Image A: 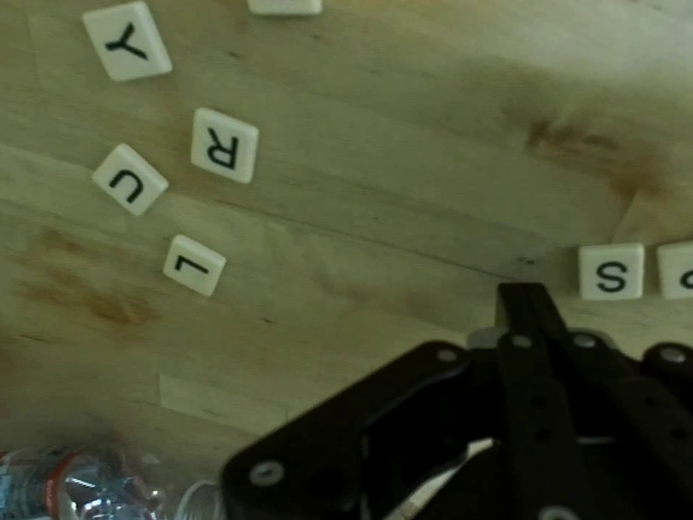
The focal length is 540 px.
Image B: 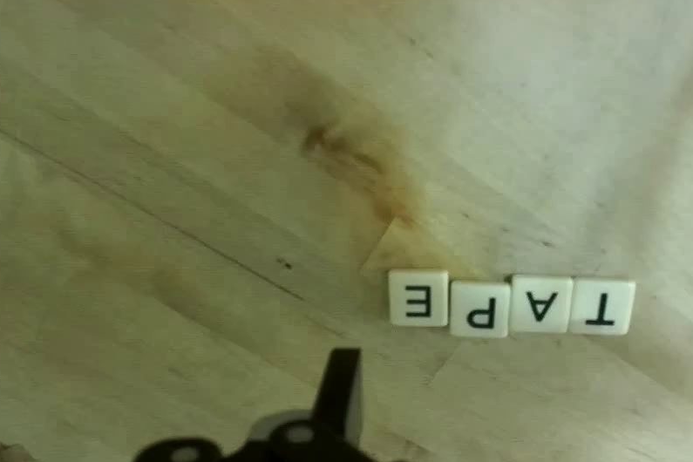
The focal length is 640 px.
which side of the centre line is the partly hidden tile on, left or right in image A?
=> Right.
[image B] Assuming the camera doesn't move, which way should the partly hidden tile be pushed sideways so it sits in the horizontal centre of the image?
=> Left.
